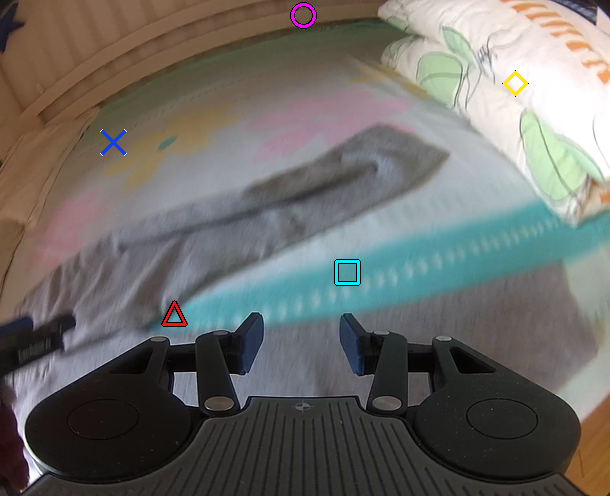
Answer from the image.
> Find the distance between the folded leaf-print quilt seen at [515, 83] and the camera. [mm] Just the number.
225
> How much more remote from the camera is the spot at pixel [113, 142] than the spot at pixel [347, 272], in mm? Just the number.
350
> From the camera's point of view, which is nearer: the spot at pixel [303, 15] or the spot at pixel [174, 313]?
spot at pixel [174, 313]
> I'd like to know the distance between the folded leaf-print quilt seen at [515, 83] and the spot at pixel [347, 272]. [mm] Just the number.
323
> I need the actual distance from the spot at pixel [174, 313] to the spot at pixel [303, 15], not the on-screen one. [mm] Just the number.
1138
